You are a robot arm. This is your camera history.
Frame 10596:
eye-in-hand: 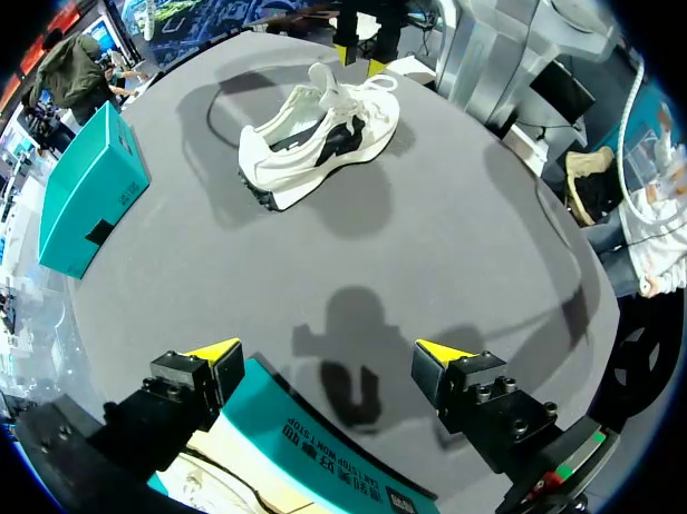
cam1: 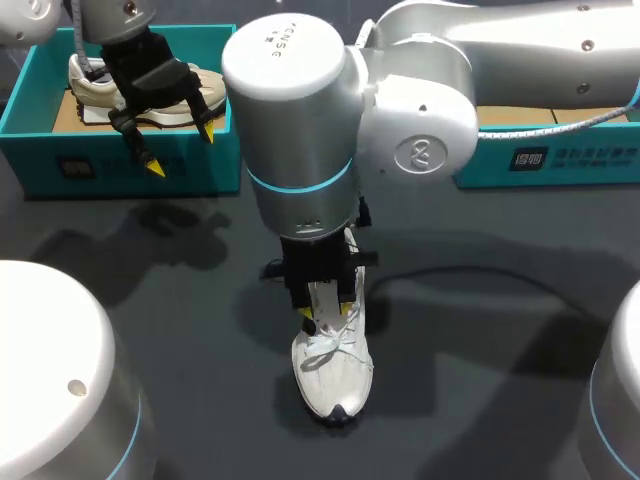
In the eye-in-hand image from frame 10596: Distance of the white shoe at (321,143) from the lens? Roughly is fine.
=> Maybe 0.27 metres.
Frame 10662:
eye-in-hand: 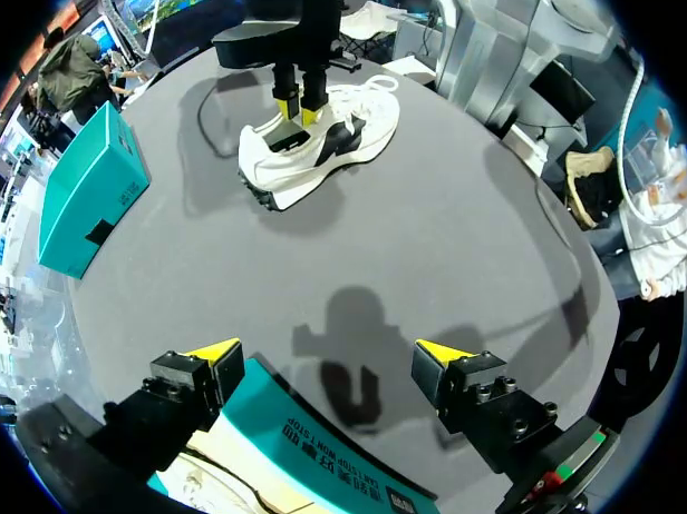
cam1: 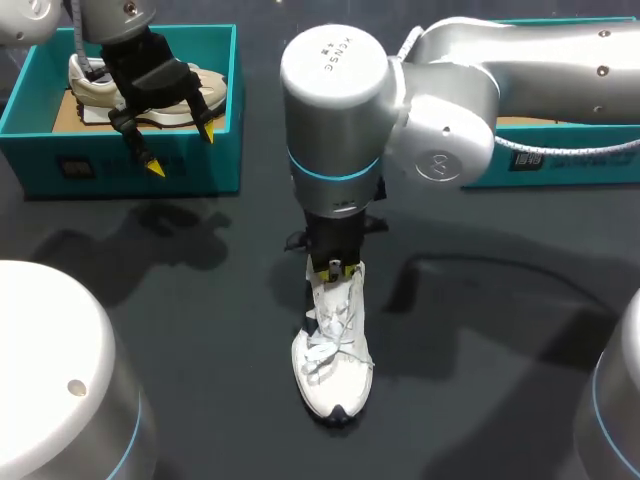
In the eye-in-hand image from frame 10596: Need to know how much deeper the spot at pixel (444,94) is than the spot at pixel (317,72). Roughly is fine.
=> By about 0.45 metres.
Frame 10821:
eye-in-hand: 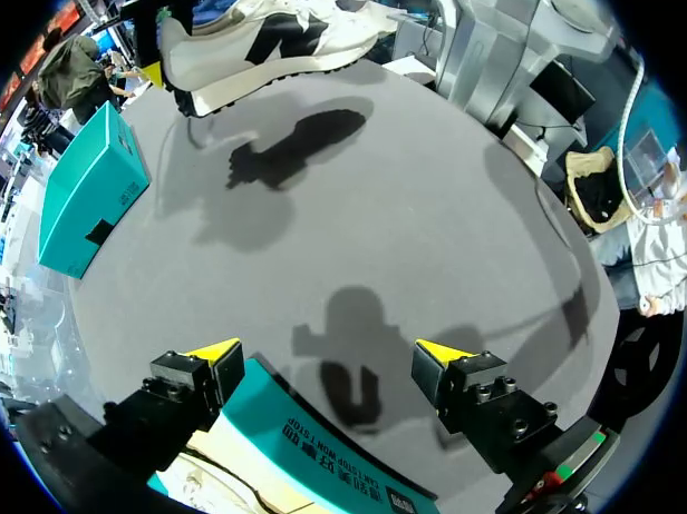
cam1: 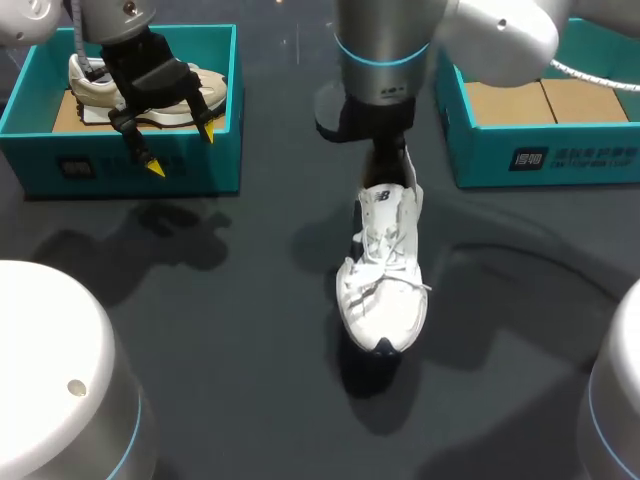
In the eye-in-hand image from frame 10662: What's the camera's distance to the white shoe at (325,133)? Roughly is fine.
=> Roughly 0.26 metres.
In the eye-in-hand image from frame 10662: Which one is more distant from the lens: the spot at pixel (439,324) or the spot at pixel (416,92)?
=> The spot at pixel (416,92) is the more distant one.
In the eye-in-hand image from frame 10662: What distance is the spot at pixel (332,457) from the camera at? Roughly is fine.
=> 0.18 metres, roughly.
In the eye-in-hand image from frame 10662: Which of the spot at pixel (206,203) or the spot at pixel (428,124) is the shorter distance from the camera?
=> Closer: the spot at pixel (206,203)
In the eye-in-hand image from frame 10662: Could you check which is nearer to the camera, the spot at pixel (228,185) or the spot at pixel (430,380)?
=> Should be the spot at pixel (430,380).
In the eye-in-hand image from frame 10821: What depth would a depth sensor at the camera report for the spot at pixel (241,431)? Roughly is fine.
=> 0.12 metres from the camera.
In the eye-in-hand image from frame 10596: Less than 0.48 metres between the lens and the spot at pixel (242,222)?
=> yes
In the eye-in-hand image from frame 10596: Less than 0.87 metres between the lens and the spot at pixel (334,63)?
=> yes
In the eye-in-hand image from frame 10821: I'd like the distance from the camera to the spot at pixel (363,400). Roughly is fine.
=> Estimated at 0.25 metres.
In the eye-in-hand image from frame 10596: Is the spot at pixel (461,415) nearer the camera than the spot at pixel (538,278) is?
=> yes
